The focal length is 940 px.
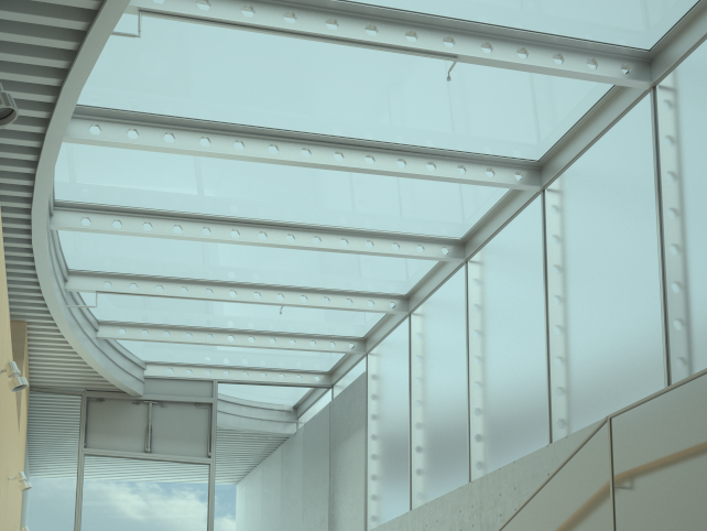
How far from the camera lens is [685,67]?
25.4 ft

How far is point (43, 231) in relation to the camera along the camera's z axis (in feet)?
29.6

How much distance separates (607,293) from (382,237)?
329cm

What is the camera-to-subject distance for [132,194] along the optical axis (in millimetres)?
9662

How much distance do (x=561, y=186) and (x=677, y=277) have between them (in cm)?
220

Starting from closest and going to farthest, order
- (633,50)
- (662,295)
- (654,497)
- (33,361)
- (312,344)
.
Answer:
(654,497) → (662,295) → (633,50) → (33,361) → (312,344)

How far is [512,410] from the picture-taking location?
9325mm

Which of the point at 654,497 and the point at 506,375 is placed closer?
the point at 654,497

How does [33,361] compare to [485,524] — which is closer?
[485,524]

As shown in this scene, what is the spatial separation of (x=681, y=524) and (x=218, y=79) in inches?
208

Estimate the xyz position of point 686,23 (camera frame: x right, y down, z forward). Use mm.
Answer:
(2454, -1692, 7776)

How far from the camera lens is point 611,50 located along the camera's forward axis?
26.3 feet

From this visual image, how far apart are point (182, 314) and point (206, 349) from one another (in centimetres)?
154

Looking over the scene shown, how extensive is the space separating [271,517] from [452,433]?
4.79 meters

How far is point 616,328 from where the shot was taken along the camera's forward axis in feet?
25.8

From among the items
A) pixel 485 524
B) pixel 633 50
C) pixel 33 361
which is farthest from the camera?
pixel 33 361

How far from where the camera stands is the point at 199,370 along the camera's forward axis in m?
14.9

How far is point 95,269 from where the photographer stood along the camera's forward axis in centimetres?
1127

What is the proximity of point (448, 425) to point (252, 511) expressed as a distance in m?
4.78

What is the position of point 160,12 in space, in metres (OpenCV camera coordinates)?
(-1.29, -1.60, 6.89)

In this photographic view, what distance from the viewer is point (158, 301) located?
40.4 ft

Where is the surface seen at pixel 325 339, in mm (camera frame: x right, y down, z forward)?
(-407, 1063, 13898)

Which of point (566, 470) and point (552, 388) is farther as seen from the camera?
point (552, 388)
